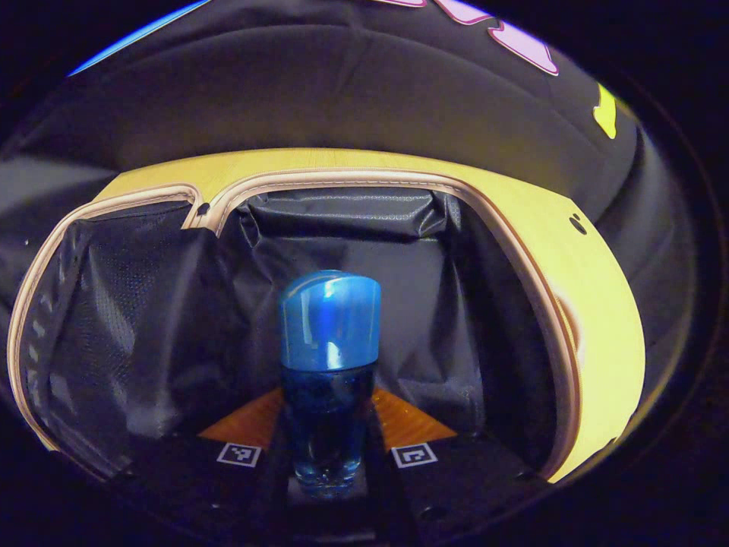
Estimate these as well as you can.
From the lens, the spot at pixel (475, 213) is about 19.3 cm away.
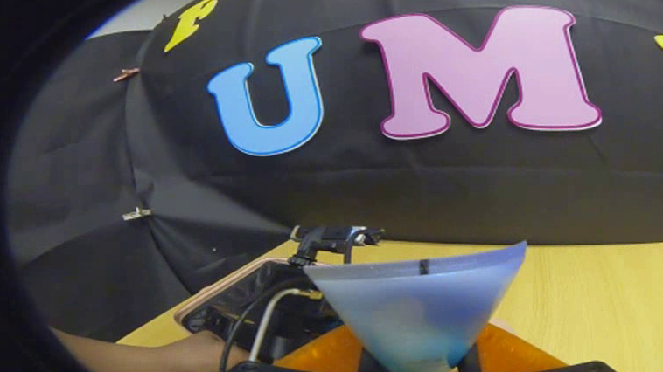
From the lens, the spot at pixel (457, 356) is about 8.1 cm away.
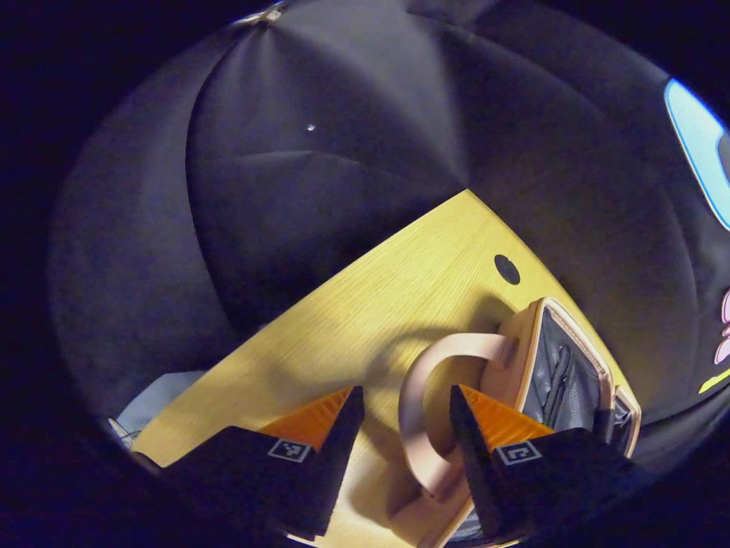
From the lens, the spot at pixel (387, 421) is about 14.0 cm away.
